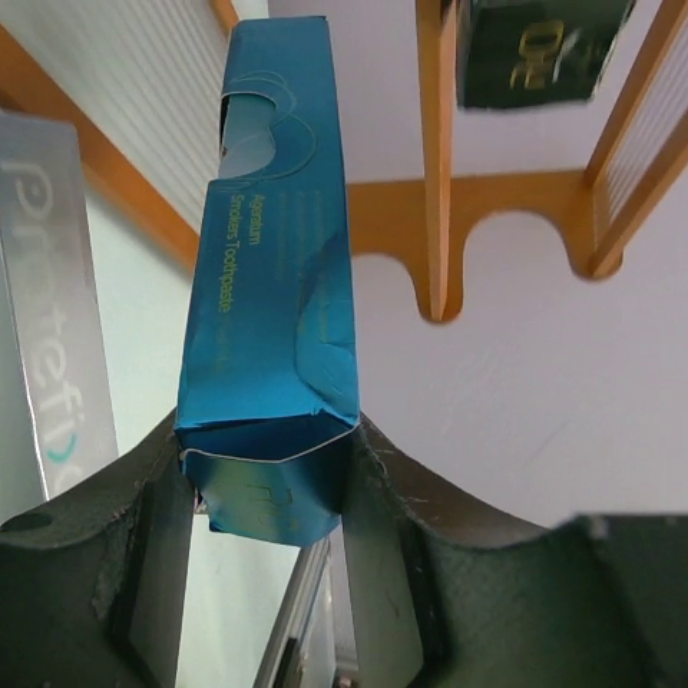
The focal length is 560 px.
[request] I need the approach-axis distance from the fingertips to the carton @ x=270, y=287.
[reply] 0.015 m
[request] Which side of the fingers is the carton on, and how far over?
[reply] right by 0.001 m
